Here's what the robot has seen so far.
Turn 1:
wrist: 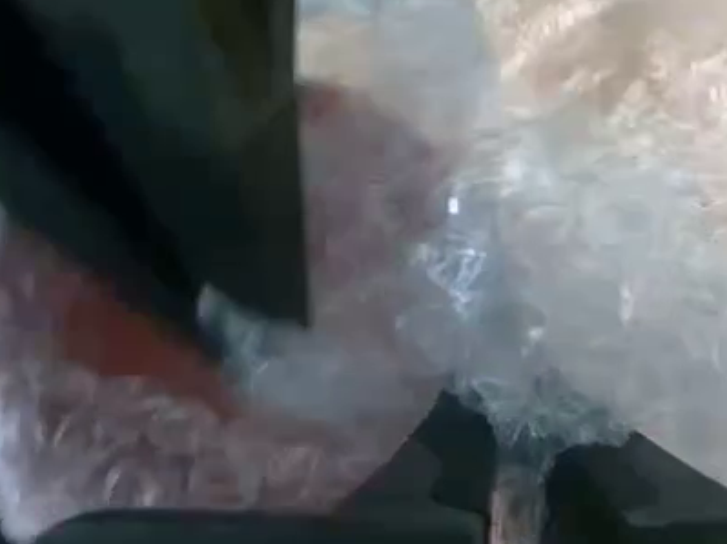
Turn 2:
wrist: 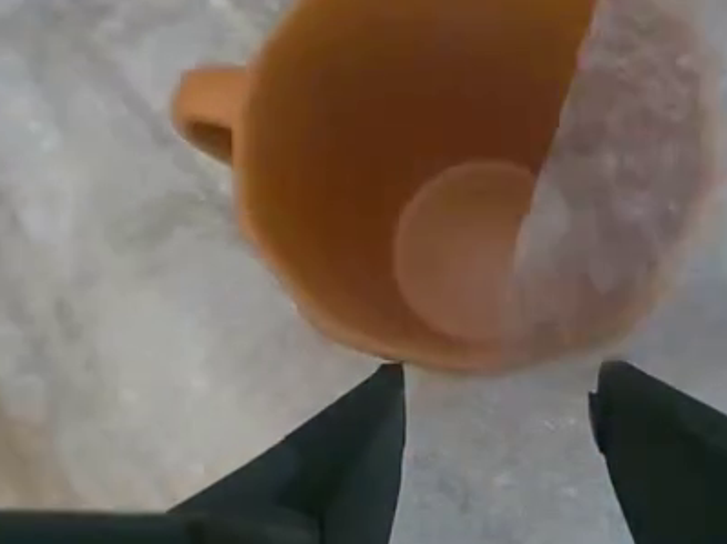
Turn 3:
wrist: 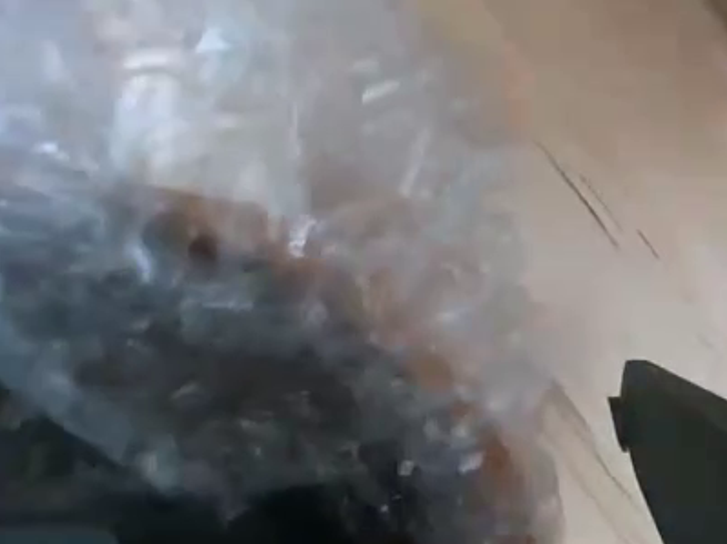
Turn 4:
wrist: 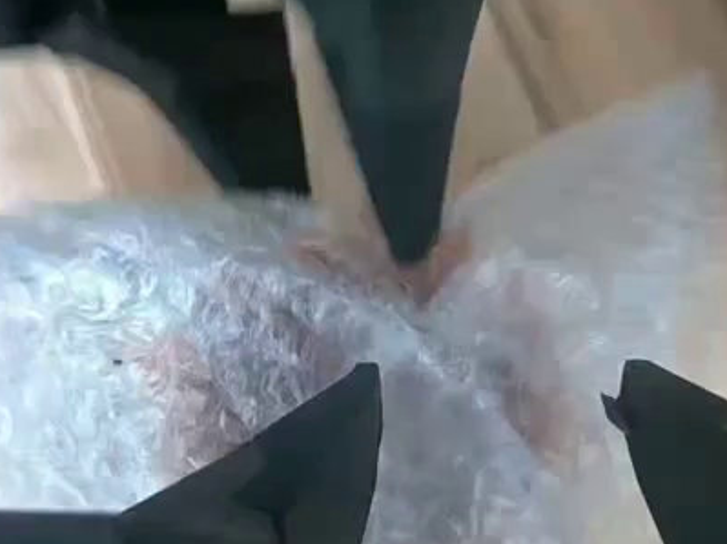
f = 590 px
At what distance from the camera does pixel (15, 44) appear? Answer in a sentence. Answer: From the viewpoint of this photo, pixel (15, 44) is 17.1 centimeters away.
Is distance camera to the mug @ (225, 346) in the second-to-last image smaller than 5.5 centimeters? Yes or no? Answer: No
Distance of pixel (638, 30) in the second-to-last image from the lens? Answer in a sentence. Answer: In camera coordinates, pixel (638, 30) in the second-to-last image has a depth of 14.3 centimeters.
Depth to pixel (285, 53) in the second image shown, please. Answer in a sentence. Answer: Pixel (285, 53) in the second image shown has a depth from the camera of 13.2 centimeters.
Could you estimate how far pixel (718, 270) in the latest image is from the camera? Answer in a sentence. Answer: The camera sees pixel (718, 270) in the latest image at a depth of 22.1 centimeters.
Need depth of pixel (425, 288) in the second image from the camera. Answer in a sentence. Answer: Pixel (425, 288) in the second image lies at roughly 19.3 centimeters from the camera.
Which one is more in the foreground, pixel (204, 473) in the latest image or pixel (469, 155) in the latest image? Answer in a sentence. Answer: Comparing pixel (204, 473) in the latest image with pixel (469, 155) in the latest image, the nearer to the camera is pixel (204, 473) in the latest image.
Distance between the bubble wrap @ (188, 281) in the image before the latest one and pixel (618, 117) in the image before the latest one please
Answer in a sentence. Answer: Taking depth into account, the bubble wrap @ (188, 281) in the image before the latest one and pixel (618, 117) in the image before the latest one are 10.9 centimeters apart.
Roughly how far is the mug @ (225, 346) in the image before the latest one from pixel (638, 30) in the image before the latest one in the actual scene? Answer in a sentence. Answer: distance from the mug @ (225, 346) in the image before the latest one to pixel (638, 30) in the image before the latest one is roughly 12.6 centimeters
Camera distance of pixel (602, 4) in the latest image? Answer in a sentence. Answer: The image puts pixel (602, 4) in the latest image at a depth of 24.5 centimeters.
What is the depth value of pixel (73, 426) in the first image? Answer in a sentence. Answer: The distance from the camera to pixel (73, 426) in the first image is 10.1 centimeters.
